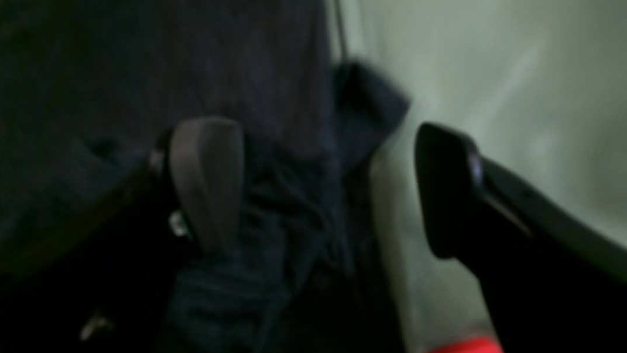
Pixel (437, 330) closer than 0.2 m to the lens? True or false? -> True
Say the depth of pixel (73, 158). -> Estimated at 0.123 m.
From where this photo was taken, how far away is pixel (620, 231)? -> Roughly 0.120 m from the viewpoint.
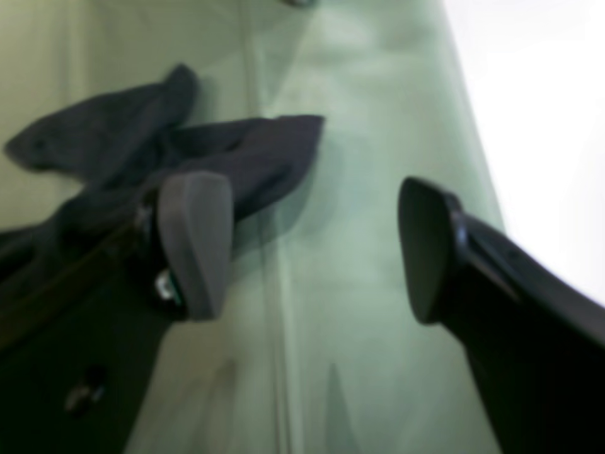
Pixel (443, 316) closer than 0.04 m to the lens? True or false? -> False
Say the depth of pixel (555, 24). -> Estimated at 0.268 m.
From where this photo was taken, how far away is pixel (437, 261)? -> Roughly 0.079 m from the viewpoint.
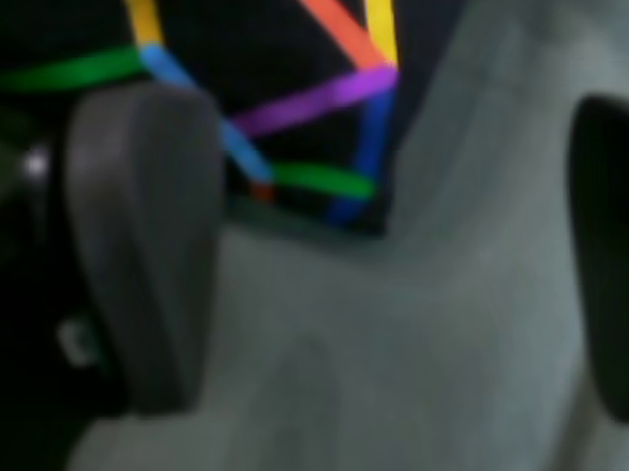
Pixel (110, 347) closer than 0.22 m to the lens? True or false? -> True
Say the depth of pixel (610, 190). -> Estimated at 0.090 m.
From where this photo was taken, how far away is pixel (352, 52)? -> Roughly 0.164 m from the viewpoint.
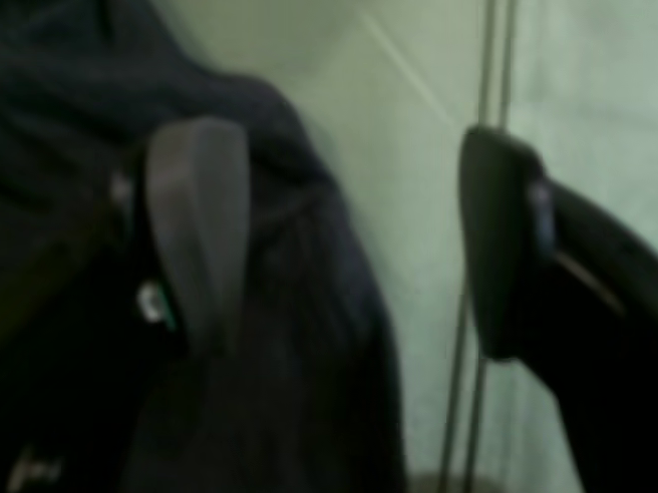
Pixel (515, 279) closer than 0.03 m to the lens? True or false? -> False
Say the depth of pixel (502, 463). -> Estimated at 0.168 m.
From where this photo was taken, how far away is pixel (229, 99)? -> Roughly 0.161 m from the viewpoint.
